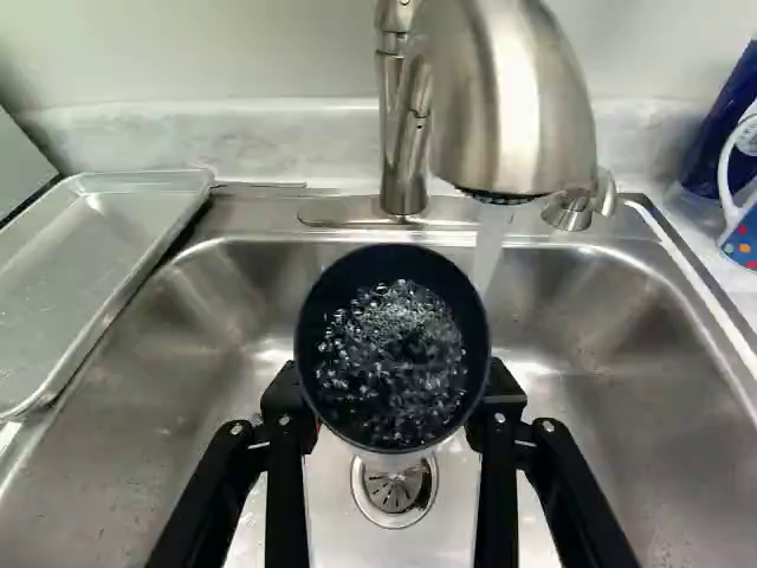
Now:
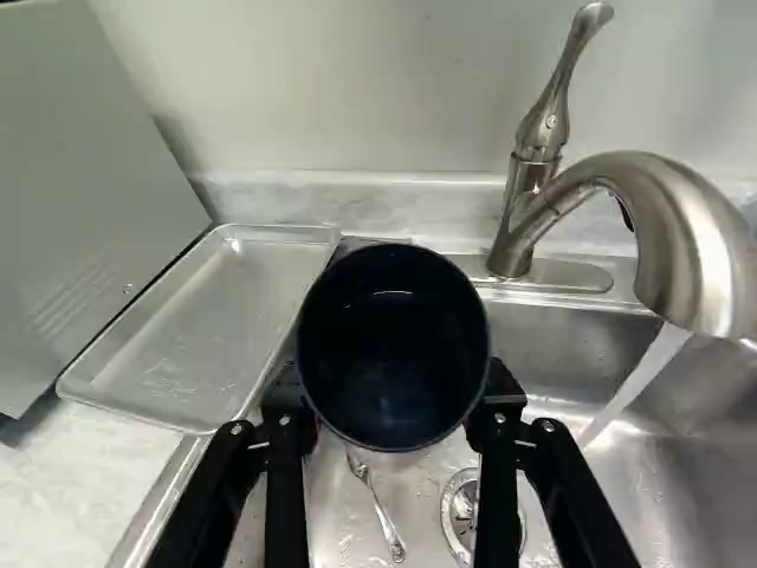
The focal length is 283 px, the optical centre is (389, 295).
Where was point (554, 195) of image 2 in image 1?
[406, 89]
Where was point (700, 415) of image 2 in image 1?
[603, 349]
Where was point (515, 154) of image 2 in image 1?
[379, 50]
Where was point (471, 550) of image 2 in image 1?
[381, 509]
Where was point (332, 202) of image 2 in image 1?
[203, 140]
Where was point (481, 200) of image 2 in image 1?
[375, 129]
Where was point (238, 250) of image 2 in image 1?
[96, 205]
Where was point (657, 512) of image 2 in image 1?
hidden
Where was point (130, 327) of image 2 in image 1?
out of view
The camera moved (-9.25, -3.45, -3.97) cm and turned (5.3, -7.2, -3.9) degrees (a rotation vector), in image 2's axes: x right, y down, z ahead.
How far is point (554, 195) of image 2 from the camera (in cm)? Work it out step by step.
Match in image 1: (406, 89)
Lens distortion: small
With the camera's turn undone = (406, 89) rotated by (-5.3, 7.2, 3.9) degrees = (453, 126)
Disparity in x = 453 - 554 = -101 px
Pixels from centre = 453 - 389 = 64 px
Depth = (focal length * move right - pixels from centre * move ahead) / disparity = (283 * (-9.25) - 64 * (-3.97)) / (-101) = (-2617.75 - (-254.08)) / (-101) = -2363.67 / (-101) = 23.4 cm
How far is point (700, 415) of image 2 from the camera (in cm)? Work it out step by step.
Match in image 1: (603, 349)
Lens distortion: too large to triangulate
Depth by eye ~ 34.6 cm
